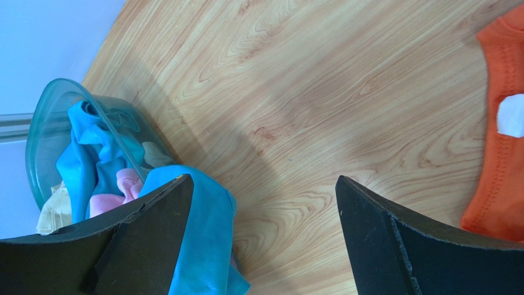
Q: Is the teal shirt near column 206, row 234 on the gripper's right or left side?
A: Horizontally, the teal shirt near column 206, row 234 is offset from the gripper to the left.
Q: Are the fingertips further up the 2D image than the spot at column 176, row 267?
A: Yes.
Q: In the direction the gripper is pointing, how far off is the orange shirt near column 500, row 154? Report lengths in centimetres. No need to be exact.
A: Projected onto the approach axis, the distance from the fingertips to the orange shirt near column 500, row 154 comes to 3 centimetres.
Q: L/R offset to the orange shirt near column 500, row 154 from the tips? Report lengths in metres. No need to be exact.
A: Centering the tool tip on the orange shirt near column 500, row 154 calls for a sideways translation of 0.16 metres right.
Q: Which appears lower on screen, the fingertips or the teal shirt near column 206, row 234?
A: The teal shirt near column 206, row 234 is lower in the picture.
